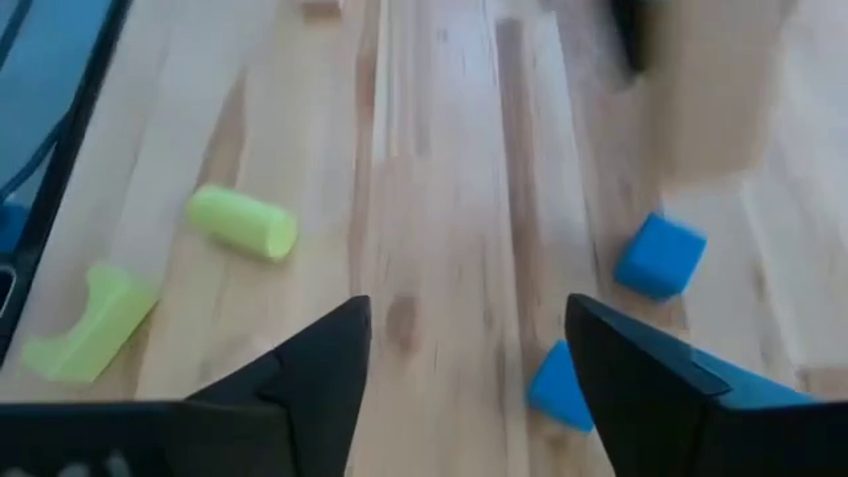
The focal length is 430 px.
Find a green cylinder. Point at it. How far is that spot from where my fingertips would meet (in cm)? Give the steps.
Where the fingertips would meet: pixel (474, 313), depth ≈ 10.9 cm
Green cylinder: pixel (244, 221), depth ≈ 24.9 cm
Ahead = object depth - fingertip depth = 24.9 - 10.9 = 14.0 cm
Right of the fingertips ≈ -12.0 cm
Down from the fingertips ≈ -2.9 cm
Distance = sqrt(ahead^2 + right^2 + down^2) = sqrt(14.0^2 + (-12.0)^2 + (-2.9)^2) = 18.7 cm
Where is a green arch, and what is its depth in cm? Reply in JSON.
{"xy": [86, 325], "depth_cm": 23.2}
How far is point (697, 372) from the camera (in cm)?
6.6
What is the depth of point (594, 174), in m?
0.262
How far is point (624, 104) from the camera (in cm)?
27.8
